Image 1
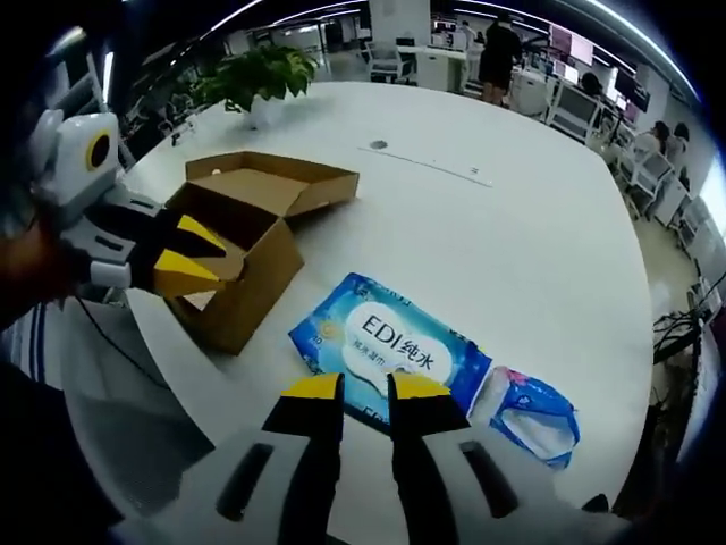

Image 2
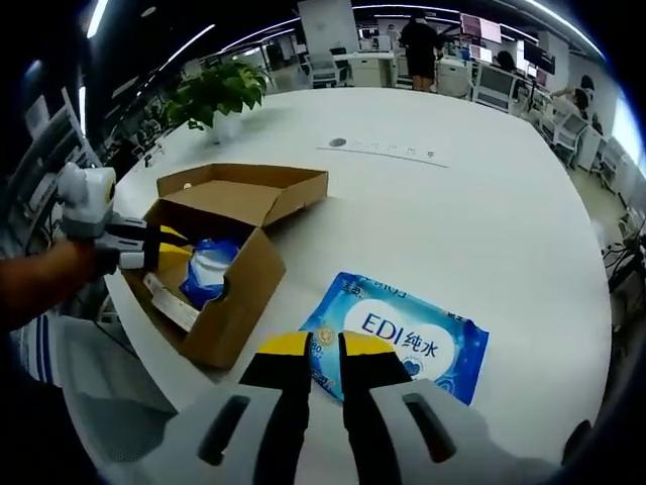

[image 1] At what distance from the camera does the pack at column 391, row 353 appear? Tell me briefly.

Approximately 202 mm.

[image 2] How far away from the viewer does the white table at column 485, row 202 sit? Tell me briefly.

279 mm or so.

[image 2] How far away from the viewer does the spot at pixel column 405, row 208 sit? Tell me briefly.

Depth: 303 mm.

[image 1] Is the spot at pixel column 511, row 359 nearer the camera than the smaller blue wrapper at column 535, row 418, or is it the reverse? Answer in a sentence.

It looks like the smaller blue wrapper at column 535, row 418 is nearer.

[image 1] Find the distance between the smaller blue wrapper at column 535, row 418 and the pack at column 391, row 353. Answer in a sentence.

I get 153 mm.

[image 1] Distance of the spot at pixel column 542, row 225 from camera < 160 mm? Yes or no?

No.

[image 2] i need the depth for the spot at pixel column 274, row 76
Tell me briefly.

Around 4092 mm.

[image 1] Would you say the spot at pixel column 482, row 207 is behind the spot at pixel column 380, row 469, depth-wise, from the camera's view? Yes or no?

Yes.

